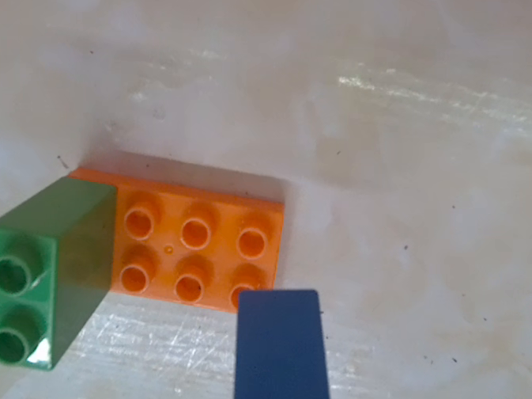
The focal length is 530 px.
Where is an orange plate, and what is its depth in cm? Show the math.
Position in the image: (196, 241)
Edge pixels: (161, 299), (181, 186)
Size in pixels = √((181 - 161)² + (299 - 186)²) = 115 px
Real size ≈ 3.2 cm
Distance from the camera = focal length · real size / size in pixels = 530 · 3.2 / 115 = 14.7 cm
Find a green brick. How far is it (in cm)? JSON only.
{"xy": [54, 238], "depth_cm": 11.5}
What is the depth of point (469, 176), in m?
0.160
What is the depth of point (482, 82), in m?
0.153
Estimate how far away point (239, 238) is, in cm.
14.9
